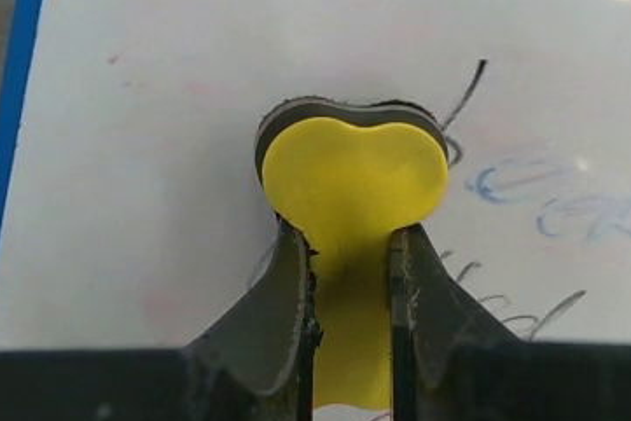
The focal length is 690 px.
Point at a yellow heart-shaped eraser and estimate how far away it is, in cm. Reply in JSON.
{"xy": [352, 186], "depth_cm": 13.0}
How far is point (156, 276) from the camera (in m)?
0.170
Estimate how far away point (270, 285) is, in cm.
10.8
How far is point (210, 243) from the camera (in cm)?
16.6
